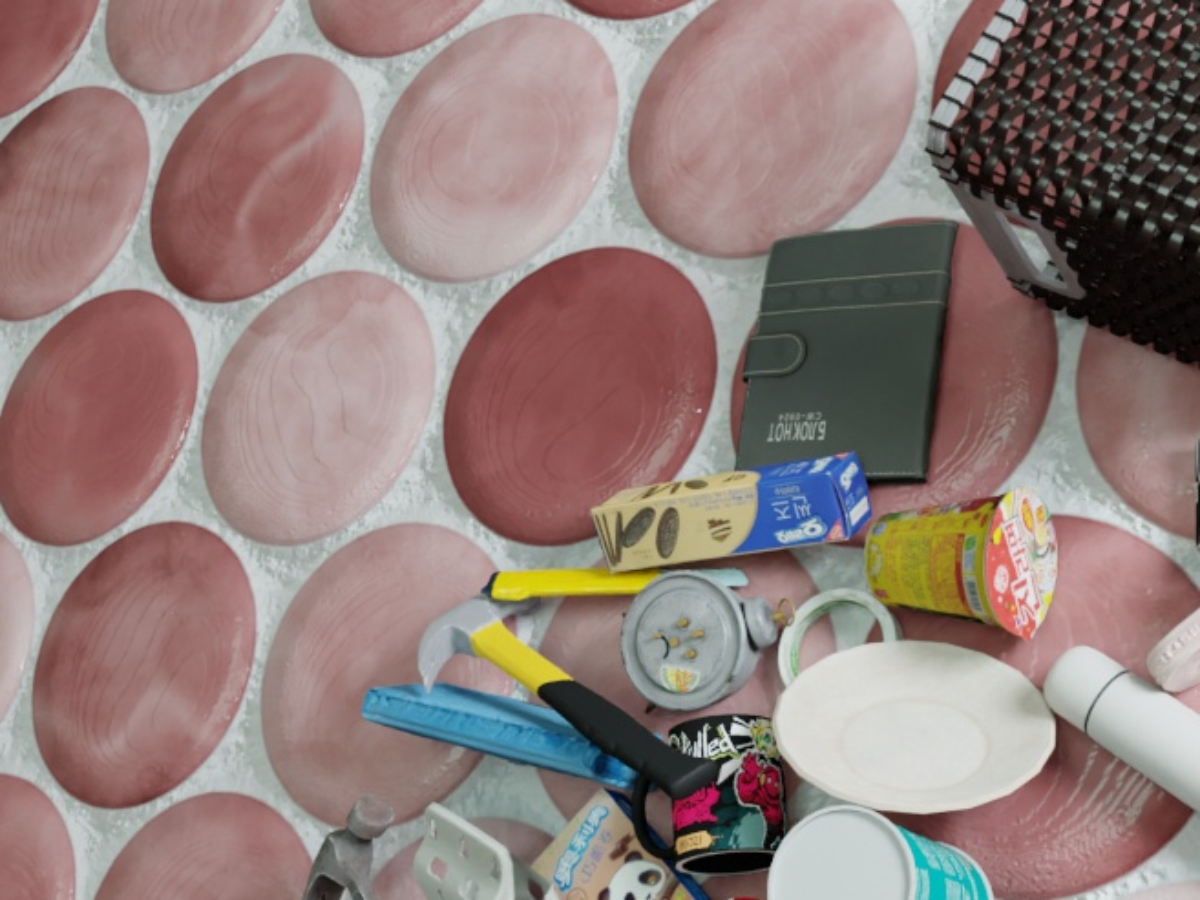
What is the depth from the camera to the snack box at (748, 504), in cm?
126.4
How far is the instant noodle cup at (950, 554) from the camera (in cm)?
117.0
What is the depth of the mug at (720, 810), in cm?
120.3
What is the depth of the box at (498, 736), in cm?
128.8
